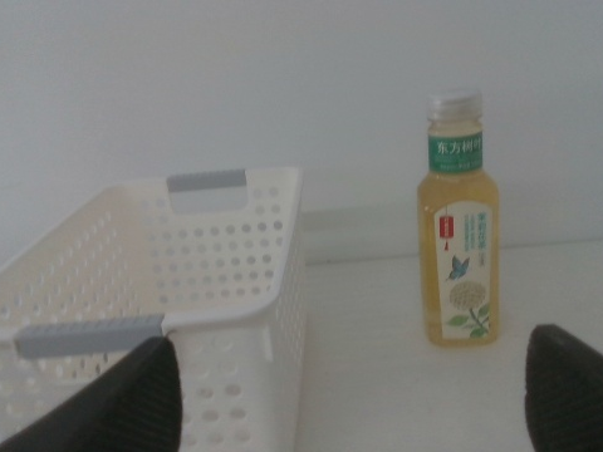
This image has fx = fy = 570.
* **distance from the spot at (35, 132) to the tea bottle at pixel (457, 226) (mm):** 439
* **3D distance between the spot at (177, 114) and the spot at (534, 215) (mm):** 401
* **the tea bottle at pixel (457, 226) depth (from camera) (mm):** 404
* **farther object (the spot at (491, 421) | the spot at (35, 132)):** spot at (35, 132)
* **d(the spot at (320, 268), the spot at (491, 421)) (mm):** 297
